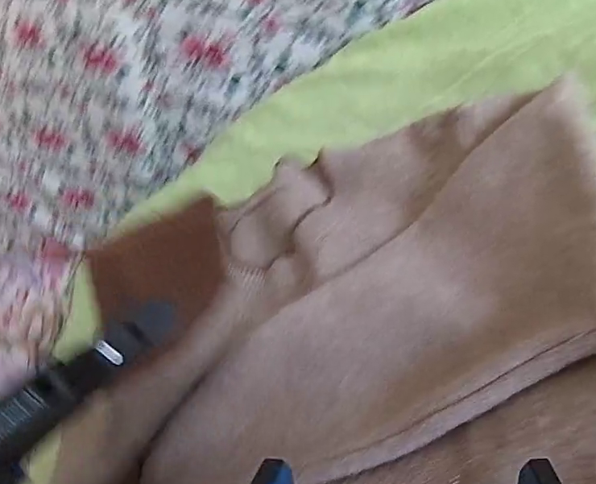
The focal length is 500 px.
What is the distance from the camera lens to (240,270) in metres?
0.392

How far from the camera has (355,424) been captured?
21.6cm

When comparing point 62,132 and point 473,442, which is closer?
point 473,442

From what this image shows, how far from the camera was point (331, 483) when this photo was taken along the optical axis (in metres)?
0.207

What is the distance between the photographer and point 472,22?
346mm

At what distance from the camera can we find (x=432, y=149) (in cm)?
31.0

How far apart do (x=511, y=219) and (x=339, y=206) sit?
0.135 m

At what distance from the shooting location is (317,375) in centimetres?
25.3

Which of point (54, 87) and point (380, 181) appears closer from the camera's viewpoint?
point (380, 181)

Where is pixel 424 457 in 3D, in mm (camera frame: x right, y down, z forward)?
(50, 88, 183)

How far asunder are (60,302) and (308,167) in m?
0.491

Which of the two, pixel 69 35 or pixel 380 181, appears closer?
pixel 380 181

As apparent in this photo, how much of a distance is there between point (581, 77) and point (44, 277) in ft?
2.385

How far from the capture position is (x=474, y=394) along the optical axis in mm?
175

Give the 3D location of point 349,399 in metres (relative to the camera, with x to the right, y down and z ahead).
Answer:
(0.024, 0.075, 0.228)

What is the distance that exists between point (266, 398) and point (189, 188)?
0.321 m

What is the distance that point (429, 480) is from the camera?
0.172m
